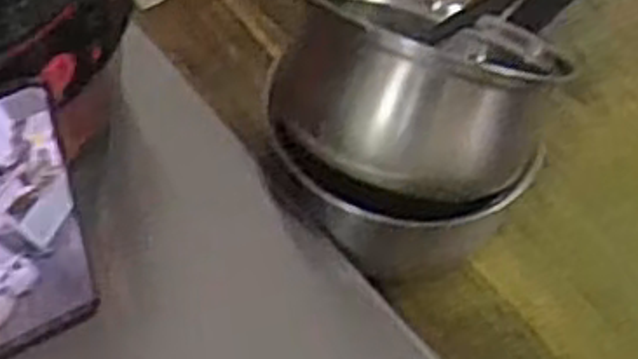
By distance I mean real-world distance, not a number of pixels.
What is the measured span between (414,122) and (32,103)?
0.232 meters

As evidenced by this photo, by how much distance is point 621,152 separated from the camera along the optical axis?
34.36 inches

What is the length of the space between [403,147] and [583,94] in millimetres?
268

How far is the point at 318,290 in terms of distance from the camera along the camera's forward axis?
2.249 ft

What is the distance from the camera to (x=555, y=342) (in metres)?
0.768

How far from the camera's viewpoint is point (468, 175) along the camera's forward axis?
68.1 cm

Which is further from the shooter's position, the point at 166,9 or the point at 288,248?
the point at 166,9

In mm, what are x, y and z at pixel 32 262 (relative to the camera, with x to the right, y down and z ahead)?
(-154, 44, 595)

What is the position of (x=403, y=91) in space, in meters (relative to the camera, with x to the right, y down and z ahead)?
(0.049, -0.051, 0.668)

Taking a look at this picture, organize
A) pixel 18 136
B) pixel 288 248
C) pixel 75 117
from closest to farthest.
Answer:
pixel 18 136
pixel 75 117
pixel 288 248

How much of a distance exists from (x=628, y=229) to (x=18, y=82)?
0.443m

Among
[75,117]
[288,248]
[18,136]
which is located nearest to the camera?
[18,136]

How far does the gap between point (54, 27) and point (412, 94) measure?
217 mm

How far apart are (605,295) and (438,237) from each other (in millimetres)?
126

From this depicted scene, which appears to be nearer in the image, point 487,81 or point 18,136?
point 18,136

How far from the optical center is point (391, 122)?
0.674 meters

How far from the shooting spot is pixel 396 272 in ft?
2.466

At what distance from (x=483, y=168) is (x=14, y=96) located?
0.284 meters

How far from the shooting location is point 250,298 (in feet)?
2.263

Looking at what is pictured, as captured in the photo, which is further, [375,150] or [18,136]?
[375,150]

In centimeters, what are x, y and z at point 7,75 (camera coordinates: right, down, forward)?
(-15.0, -5.0, 53.7)

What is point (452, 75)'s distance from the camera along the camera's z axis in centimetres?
66.2

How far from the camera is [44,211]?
0.584m
